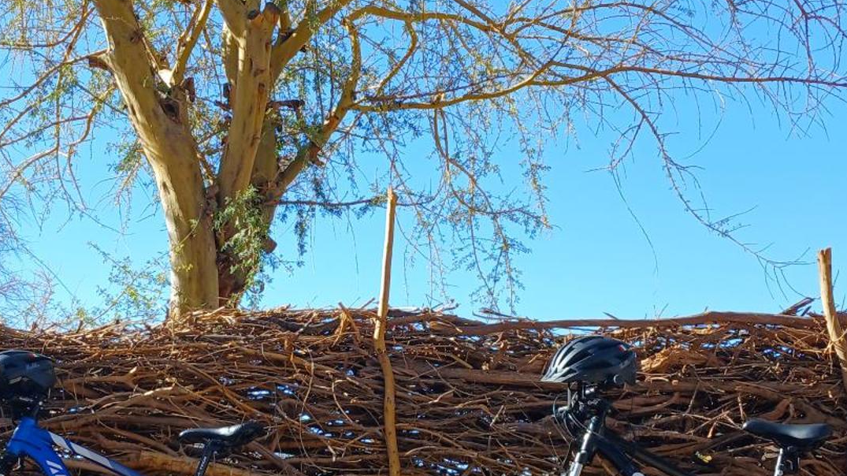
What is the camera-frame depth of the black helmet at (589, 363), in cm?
421.1
